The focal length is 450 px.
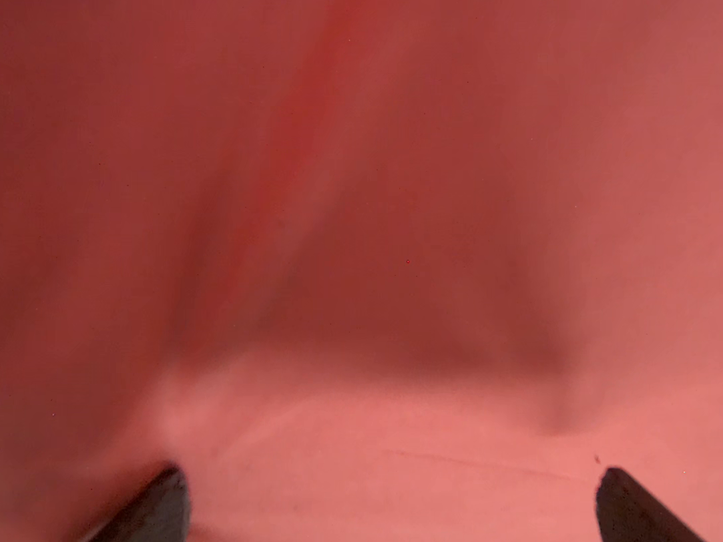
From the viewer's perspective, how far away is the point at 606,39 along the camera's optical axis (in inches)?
2.64

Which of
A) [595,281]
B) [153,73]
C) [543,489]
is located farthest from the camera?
[543,489]

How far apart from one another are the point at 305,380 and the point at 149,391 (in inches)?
1.15

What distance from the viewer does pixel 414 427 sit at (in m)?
0.102

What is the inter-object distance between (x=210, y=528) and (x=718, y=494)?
0.137 meters

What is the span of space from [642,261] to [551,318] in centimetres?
2.1

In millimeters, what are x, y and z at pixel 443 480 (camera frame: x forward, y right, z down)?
(111, 21, 47)

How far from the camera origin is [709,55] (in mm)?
69

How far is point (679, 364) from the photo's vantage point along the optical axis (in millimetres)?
101

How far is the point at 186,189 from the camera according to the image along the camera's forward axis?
74 mm

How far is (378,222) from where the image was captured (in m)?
0.079

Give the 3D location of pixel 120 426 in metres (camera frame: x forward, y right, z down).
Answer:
(0.093, -0.047, 0.028)

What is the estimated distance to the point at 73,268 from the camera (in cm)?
7.7

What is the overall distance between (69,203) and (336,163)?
42 millimetres

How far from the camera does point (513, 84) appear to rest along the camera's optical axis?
0.070 metres

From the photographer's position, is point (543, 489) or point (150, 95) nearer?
point (150, 95)

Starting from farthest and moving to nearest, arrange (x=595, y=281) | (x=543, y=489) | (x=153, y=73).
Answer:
1. (x=543, y=489)
2. (x=595, y=281)
3. (x=153, y=73)

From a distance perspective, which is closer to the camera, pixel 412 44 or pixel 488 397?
pixel 412 44

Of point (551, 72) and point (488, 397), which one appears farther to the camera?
point (488, 397)

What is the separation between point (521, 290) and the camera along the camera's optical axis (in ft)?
0.290

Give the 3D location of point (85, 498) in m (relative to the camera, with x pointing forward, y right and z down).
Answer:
(0.101, -0.057, 0.044)

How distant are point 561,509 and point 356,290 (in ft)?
0.285

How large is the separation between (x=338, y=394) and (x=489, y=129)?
5.8 cm
